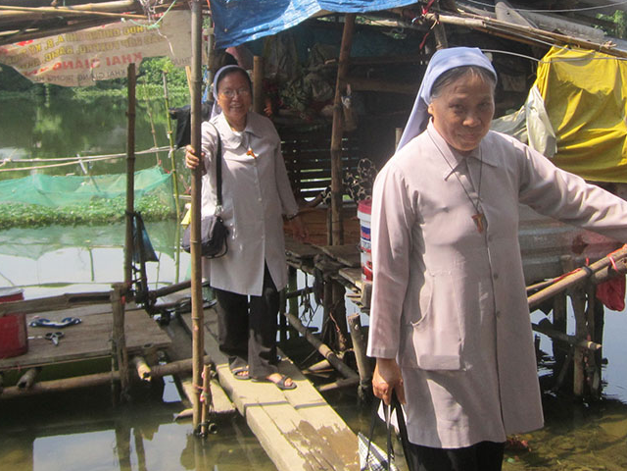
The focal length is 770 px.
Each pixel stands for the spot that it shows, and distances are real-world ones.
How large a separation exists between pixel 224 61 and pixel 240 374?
3.22 m

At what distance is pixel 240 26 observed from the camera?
5.06 metres

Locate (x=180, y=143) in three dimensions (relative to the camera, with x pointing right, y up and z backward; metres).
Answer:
(-0.94, 0.65, -5.61)

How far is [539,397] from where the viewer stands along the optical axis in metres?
2.62

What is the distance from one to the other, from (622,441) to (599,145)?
2170mm

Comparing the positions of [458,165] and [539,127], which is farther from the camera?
[539,127]

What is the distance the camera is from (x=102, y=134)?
29.1 metres

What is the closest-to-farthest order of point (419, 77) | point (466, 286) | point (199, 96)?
point (466, 286), point (199, 96), point (419, 77)

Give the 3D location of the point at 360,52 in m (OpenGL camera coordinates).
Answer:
(0.46, 1.78, -7.54)

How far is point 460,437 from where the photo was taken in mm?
2471

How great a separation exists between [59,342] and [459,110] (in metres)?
4.63

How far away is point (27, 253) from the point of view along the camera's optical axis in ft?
40.1

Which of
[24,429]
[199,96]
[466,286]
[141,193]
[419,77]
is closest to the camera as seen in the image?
[466,286]

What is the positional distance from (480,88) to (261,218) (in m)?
2.96

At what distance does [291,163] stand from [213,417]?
395cm

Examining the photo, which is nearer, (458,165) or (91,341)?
(458,165)

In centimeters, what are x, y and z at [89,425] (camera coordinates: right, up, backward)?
(-167, -142, -596)

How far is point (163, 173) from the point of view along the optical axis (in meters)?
13.1

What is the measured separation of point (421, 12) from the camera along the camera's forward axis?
5268mm

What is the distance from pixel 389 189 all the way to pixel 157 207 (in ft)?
39.8

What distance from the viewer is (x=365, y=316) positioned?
9153mm

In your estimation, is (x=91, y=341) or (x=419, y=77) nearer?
(x=91, y=341)

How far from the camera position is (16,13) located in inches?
185
